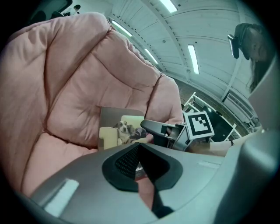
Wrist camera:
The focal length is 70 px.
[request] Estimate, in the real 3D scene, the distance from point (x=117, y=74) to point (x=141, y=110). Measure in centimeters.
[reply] Roughly 19.4 cm.
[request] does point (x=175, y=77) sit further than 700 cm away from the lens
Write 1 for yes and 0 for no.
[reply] 0
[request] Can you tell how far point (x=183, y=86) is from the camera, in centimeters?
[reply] Roughly 353.4 cm from the viewpoint.
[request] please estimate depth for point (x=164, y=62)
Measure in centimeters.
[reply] The camera is 357.1 cm from point (x=164, y=62).
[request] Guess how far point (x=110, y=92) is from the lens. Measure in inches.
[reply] 9.4 in from the camera.
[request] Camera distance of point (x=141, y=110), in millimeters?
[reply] The depth is 315 mm.
